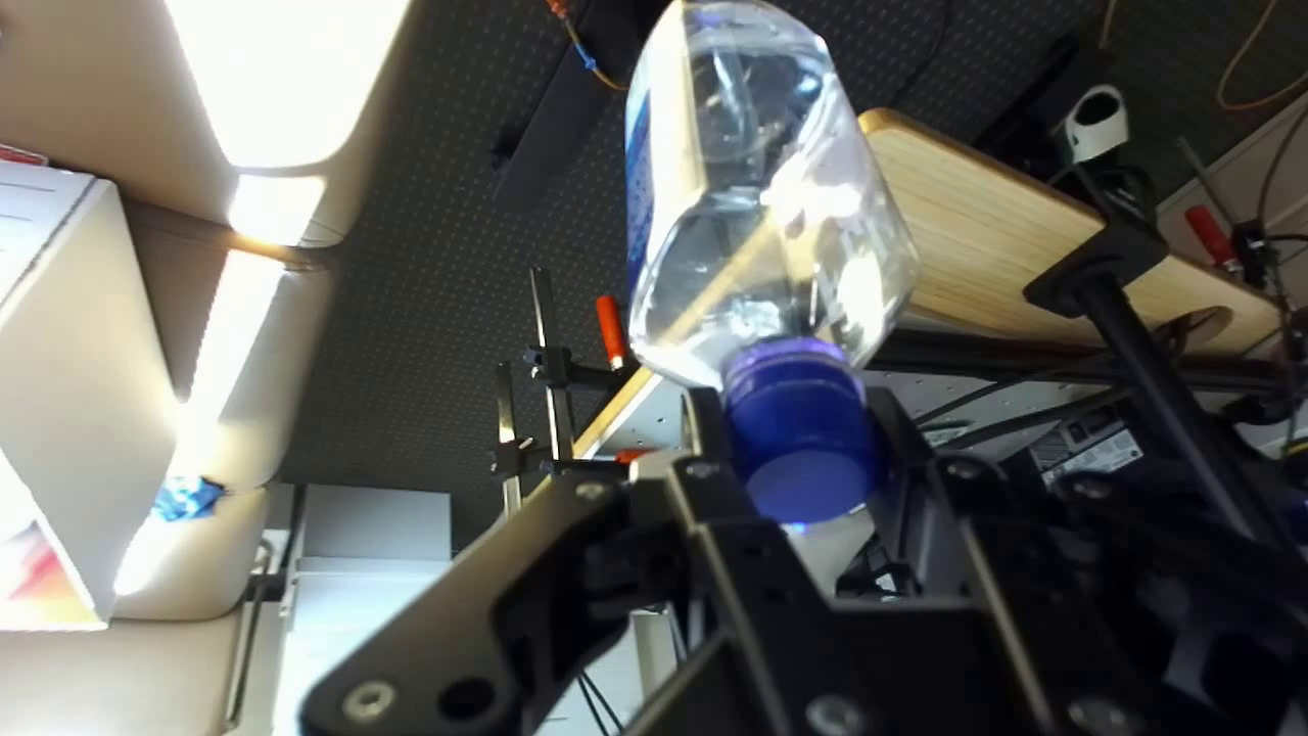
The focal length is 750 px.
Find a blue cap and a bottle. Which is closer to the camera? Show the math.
Blue cap: pixel (801, 432), depth ~ 15.1 cm
Bottle: pixel (769, 246), depth ~ 18.1 cm
Comparison: 15.1 < 18.1
Closer: blue cap
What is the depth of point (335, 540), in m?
2.10
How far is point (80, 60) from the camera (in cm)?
58.8
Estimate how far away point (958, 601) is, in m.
0.10
